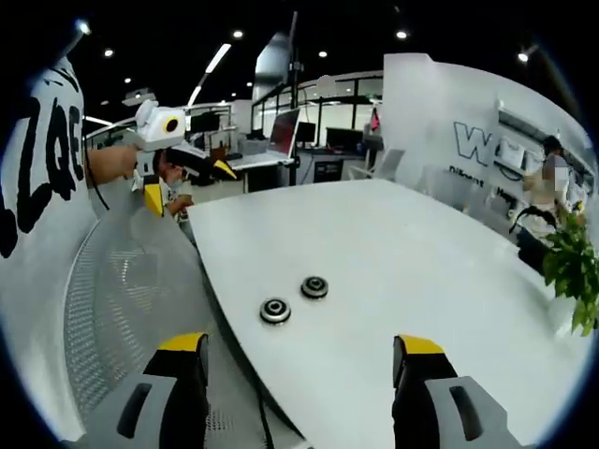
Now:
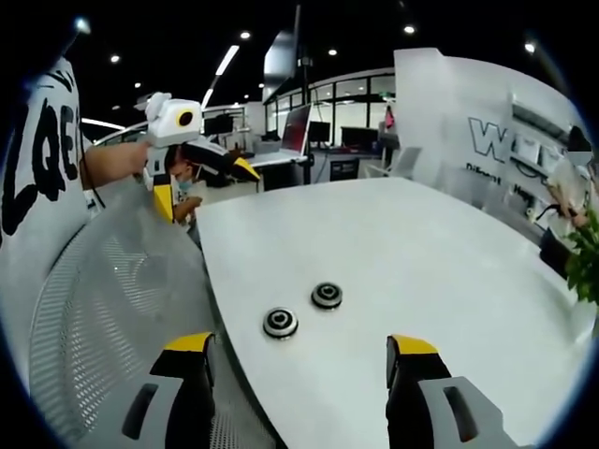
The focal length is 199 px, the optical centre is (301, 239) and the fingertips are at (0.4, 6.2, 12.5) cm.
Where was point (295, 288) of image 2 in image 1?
[286, 281]
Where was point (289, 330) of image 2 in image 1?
[283, 317]
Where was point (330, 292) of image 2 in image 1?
[318, 284]
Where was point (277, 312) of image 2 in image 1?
[273, 301]
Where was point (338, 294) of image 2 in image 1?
[324, 286]
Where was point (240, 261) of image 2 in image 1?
[234, 257]
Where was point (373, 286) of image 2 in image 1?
[356, 280]
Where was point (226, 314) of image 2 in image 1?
[224, 304]
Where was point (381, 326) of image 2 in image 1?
[369, 318]
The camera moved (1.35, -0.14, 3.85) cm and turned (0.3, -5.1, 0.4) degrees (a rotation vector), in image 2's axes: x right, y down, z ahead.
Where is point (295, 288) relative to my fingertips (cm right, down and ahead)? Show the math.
Same point in image 1: (286, 281)
Lens distortion: small
With the camera's turn undone = (286, 281) rotated by (-0.3, 5.1, -0.4) degrees = (304, 282)
Disparity in x = 304 − 295 = 9 px, too small to triangulate
Estimated depth ≈ 30.0 cm
Right of the camera ≈ -1.0 cm
Down from the camera ≈ 7.6 cm
From the fingertips = (right, down, depth) − fingertips = (-1.0, 7.6, 30.0) − (0.4, 6.2, 12.5) = (-1.4, 1.4, 17.5) cm
If I closed now, would that point be between the fingertips? no
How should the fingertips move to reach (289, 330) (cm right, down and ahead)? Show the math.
Same point in image 1: (283, 317)
Lens distortion: small
With the camera's turn undone = (283, 317) rotated by (-0.3, 5.1, -0.4) degrees = (301, 318)
Disparity in x = 301 − 289 = 12 px
Pixels from centre = 301 − 301 = 0 px
Depth = (focal length × move right − pixels from centre × move ahead) ÷ disparity = (199 × 1.35 − 0 × 3.85) ÷ 12 = (268.65 − 0) ÷ 12 = 268.65 ÷ 12 = 22.4 cm
Right of the camera ≈ -1.4 cm
Down from the camera ≈ 11.2 cm
From the fingertips = (right, down, depth) − fingertips = (-1.4, 11.2, 22.4) − (0.4, 6.2, 12.5) = (-1.8, 5.0, 9.9) cm
If I closed now, would that point be between the fingertips? no
